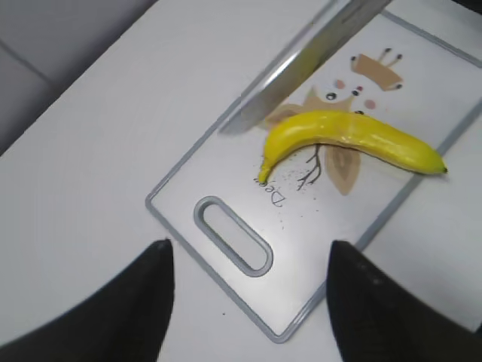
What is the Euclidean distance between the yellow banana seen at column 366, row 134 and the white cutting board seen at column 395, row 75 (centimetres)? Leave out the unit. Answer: 9.2
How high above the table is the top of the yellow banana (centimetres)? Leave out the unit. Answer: 3.6
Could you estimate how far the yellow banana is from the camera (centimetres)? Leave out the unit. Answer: 37.1
